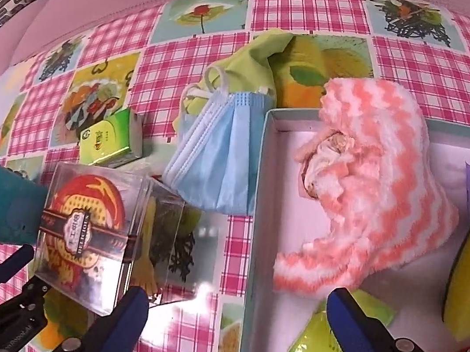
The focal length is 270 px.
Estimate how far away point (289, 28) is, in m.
0.220
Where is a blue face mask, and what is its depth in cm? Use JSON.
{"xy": [214, 165], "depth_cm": 18.6}
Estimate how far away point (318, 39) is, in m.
0.211
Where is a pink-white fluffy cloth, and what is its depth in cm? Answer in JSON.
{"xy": [366, 168], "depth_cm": 12.6}
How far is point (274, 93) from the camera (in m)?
0.199
